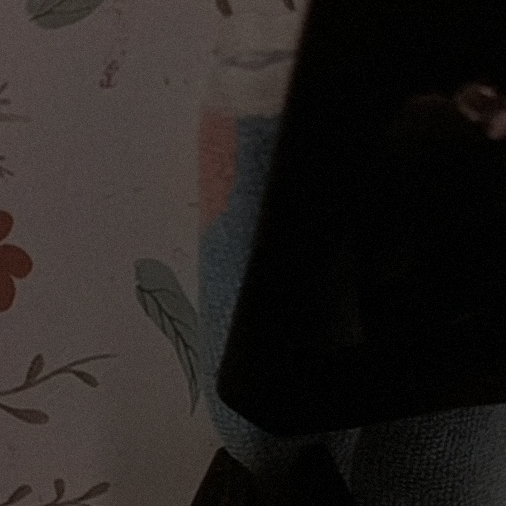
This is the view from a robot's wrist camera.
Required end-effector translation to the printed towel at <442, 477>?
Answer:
Shift 39 mm to the right, 9 mm down and 0 mm back.
